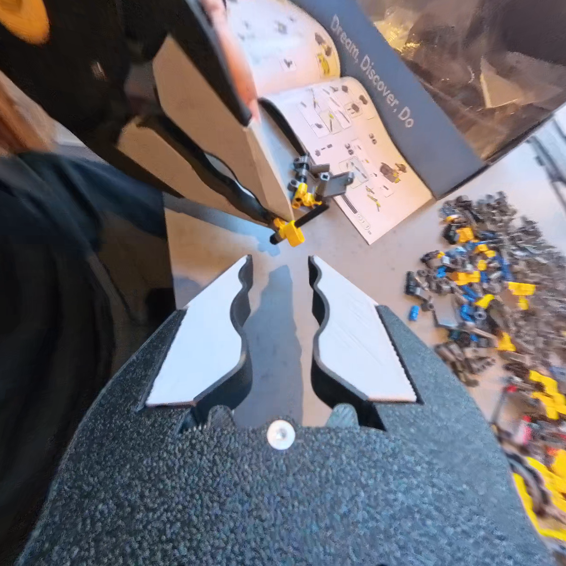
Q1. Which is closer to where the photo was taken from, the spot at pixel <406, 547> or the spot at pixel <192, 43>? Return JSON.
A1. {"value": "spot at pixel <406, 547>"}

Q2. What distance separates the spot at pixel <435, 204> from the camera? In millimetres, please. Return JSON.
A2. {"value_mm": 279}

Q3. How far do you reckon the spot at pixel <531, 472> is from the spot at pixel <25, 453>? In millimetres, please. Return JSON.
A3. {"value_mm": 318}

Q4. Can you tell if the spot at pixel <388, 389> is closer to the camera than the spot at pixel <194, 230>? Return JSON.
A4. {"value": true}

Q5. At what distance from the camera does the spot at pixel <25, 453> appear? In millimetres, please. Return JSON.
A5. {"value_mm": 133}

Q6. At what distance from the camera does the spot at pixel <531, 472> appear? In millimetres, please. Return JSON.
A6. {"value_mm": 163}

